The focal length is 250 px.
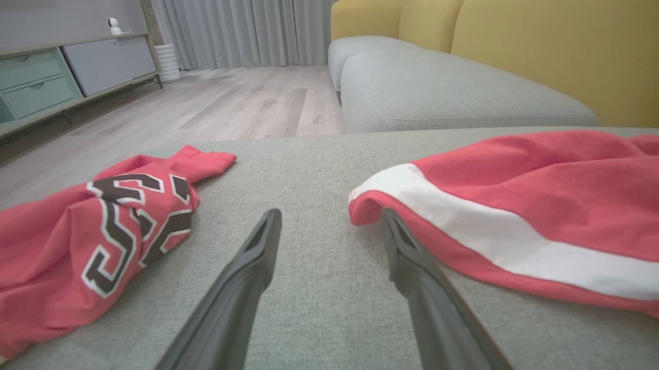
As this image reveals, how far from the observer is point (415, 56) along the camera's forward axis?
1.043 metres

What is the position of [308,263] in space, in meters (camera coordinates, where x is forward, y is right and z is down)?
(0.170, -0.015, 0.045)

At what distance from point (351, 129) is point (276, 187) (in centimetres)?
57.7

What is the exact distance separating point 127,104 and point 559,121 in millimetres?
2649

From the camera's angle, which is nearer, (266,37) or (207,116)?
(207,116)

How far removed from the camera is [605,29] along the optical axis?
565mm

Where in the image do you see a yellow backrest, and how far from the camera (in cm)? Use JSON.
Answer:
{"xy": [541, 51], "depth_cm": 76.7}

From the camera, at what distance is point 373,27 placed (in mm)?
2360

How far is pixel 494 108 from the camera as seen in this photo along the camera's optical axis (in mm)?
542

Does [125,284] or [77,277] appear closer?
[77,277]

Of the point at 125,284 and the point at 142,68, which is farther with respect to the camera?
the point at 142,68

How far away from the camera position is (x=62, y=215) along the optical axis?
13.9cm

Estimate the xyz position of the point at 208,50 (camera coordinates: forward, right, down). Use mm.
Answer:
(3175, -1570, -1891)

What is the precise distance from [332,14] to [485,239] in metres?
2.926

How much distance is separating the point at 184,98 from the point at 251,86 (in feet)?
1.923

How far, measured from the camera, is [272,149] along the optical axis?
33.4 centimetres

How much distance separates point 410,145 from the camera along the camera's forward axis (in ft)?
1.029

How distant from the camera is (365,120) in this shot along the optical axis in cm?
61.2
